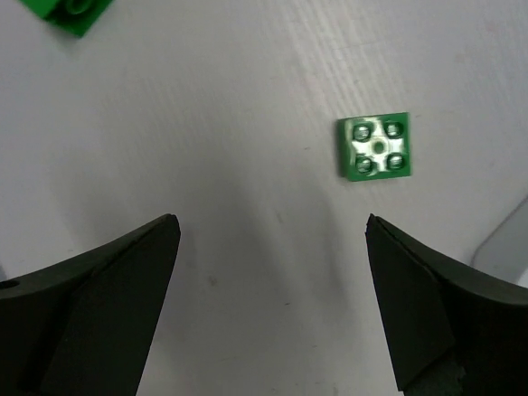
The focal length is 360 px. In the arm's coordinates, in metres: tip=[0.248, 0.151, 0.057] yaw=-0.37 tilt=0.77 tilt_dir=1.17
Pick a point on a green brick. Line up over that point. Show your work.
Green brick: pixel (373, 142)
Spot straight below the gripper: (272, 204)
Offset right in the picture ≈ 0.049 m
Offset up in the picture ≈ 0.034 m
Picture right, in the arm's axes = (cos(yaw), sin(yaw)) = (cos(-0.37), sin(-0.37)) = (0.932, -0.362)
Picture up, in the arm's axes = (-sin(yaw), cos(yaw)) = (0.362, 0.932)
Move = offset right * picture right + offset up * picture up = 0.049 * (0.932, -0.362) + 0.034 * (0.362, 0.932) = (0.058, 0.014) m
Goal = tip + move = (0.248, 0.151) + (0.058, 0.014) = (0.306, 0.165) m
Length of the move = sqrt(0.058^2 + 0.014^2) = 0.060 m
Lined up to begin with (within 0.02 m)? 0.060 >= 0.02, so no
